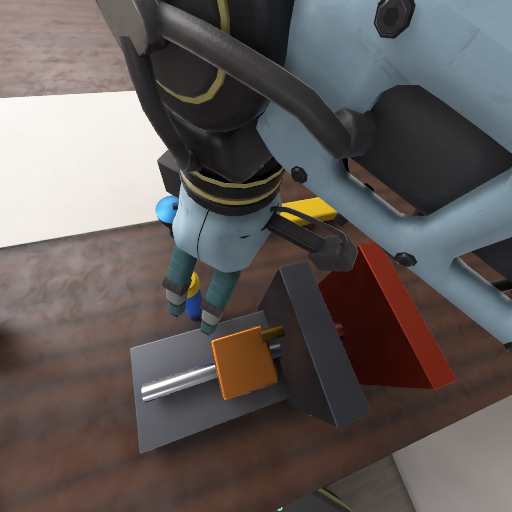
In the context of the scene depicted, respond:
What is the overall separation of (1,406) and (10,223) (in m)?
0.306

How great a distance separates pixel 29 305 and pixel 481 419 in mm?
1136

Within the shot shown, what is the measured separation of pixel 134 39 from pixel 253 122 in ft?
0.157

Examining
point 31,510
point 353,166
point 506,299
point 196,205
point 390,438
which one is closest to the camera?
point 506,299

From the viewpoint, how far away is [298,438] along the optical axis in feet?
1.215

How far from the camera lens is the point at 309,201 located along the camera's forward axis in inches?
21.00

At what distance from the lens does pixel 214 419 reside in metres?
0.330

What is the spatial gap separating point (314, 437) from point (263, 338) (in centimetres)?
20.2

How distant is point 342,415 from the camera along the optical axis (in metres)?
0.223

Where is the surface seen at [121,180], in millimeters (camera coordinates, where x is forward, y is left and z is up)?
(524, 286, 160)

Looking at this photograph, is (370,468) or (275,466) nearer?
(275,466)

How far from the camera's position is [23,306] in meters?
0.402

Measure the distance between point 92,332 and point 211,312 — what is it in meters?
0.311

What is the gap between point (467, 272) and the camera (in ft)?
0.230

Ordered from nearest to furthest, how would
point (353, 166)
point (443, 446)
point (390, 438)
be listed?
1. point (390, 438)
2. point (353, 166)
3. point (443, 446)

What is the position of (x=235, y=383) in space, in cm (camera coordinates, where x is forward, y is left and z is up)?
(30.5, 2.5, -15.8)

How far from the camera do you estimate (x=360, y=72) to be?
0.156 ft

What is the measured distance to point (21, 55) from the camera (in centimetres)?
67.0

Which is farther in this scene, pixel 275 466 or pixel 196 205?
pixel 275 466

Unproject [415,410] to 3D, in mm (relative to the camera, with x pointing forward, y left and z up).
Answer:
(407, -263, -255)

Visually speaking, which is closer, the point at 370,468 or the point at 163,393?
the point at 163,393

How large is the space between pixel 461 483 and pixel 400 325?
1.041m

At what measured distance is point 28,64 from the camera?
2.159 feet
